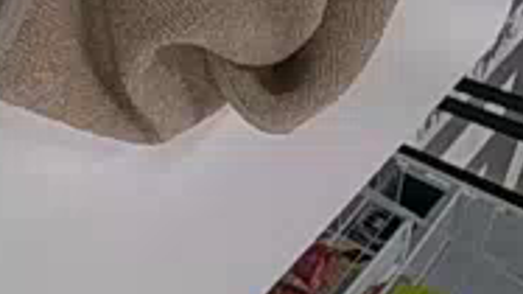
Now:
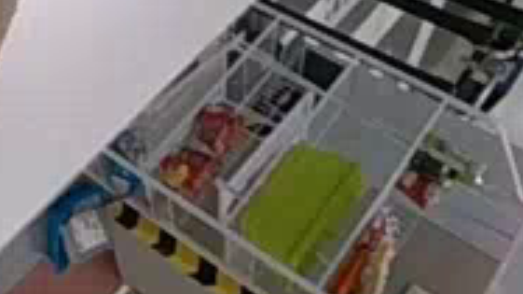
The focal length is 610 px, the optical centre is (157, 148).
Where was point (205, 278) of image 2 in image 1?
out of view
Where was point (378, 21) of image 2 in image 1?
[469, 141]
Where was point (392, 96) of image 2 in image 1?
[505, 230]
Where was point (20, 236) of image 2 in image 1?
out of view
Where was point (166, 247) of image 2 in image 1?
out of view
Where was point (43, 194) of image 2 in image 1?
out of view
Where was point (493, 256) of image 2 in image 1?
out of view
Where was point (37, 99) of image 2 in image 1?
out of view
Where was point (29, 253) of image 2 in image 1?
out of view
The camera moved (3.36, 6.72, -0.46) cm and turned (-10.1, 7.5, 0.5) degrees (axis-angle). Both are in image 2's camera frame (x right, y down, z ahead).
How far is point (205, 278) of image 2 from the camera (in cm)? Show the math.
Same point in image 1: out of view, so can't triangulate
Depth ≈ 222.1 cm
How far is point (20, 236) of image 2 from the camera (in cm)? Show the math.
Same point in image 1: out of view, so can't triangulate
Depth ≈ 209.4 cm
